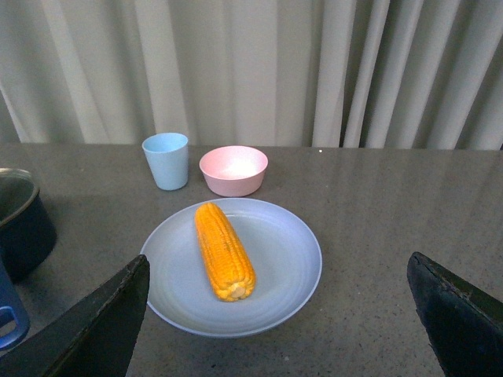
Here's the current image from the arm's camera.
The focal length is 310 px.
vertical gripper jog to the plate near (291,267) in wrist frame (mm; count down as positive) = 212
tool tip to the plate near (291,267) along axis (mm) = 221
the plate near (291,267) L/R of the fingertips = right
